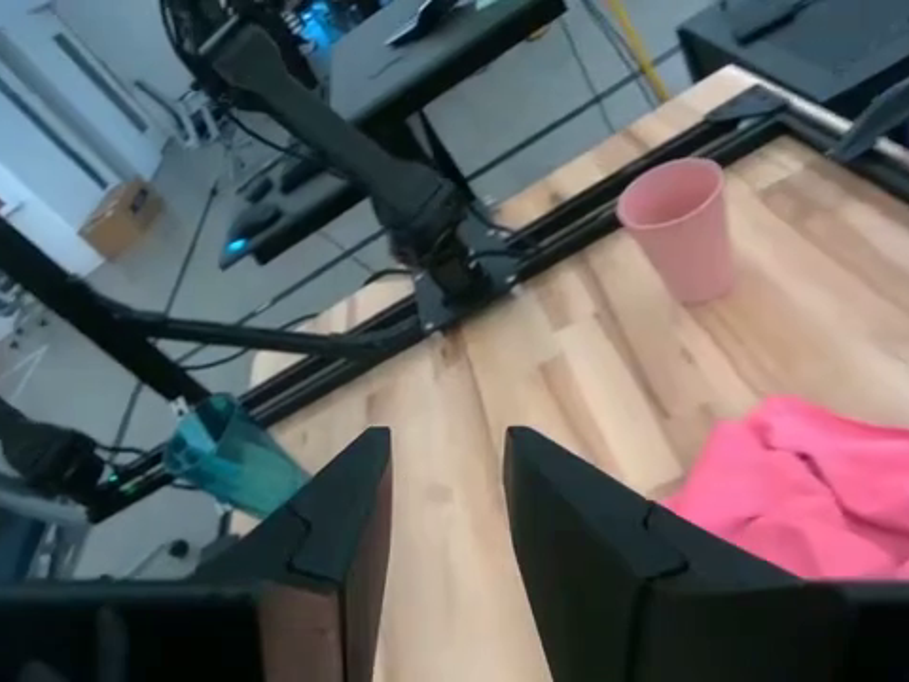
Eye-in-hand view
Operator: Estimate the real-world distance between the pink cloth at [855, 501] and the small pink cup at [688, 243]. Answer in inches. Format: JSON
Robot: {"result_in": 8.7}
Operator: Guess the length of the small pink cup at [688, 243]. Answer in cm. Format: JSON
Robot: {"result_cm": 12.1}
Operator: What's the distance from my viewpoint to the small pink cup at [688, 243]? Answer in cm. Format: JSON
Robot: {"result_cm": 49.0}
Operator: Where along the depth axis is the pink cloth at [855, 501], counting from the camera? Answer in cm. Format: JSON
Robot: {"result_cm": 36.5}
